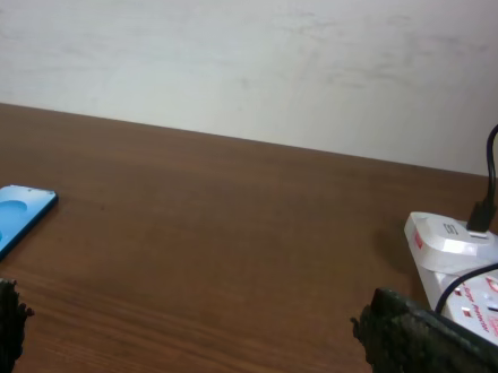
Prompt: Gust hitting the white adapter on its centre-facing side: would it move left or right in the photo?
Response: right

Prompt: To retreat from the white adapter, should a gripper at the image's centre head right or left in the picture?
Response: left

